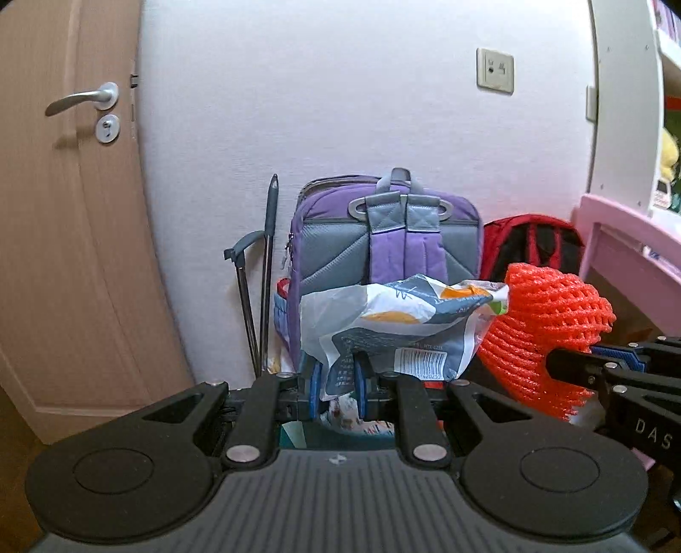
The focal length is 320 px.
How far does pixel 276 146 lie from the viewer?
22.16 inches

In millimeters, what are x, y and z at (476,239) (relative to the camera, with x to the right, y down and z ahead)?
(223, -71, 474)

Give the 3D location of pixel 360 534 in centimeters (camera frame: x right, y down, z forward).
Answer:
(0.4, 4.0, 3.9)

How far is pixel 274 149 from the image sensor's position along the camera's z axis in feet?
1.86

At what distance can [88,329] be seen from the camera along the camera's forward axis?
58.6 cm

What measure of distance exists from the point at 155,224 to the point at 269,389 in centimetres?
68.6

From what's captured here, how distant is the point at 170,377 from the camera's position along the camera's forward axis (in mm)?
701

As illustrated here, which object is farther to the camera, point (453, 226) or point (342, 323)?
point (453, 226)

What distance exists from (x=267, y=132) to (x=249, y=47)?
18.4cm

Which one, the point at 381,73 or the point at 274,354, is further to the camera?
the point at 274,354

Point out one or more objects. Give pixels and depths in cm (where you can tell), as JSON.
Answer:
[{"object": "net", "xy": [549, 336]}, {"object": "crumpled plastic snack wrapper", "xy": [396, 328], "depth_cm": 13.5}, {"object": "wooden door", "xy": [64, 213]}]

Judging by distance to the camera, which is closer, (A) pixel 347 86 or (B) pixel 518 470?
(B) pixel 518 470

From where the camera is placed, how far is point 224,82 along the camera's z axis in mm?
497

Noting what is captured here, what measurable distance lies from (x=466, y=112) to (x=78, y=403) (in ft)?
4.11

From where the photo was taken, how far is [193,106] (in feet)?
1.69

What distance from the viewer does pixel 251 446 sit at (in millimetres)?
61

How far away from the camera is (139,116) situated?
0.51m

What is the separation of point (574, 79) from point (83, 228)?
1.10 metres
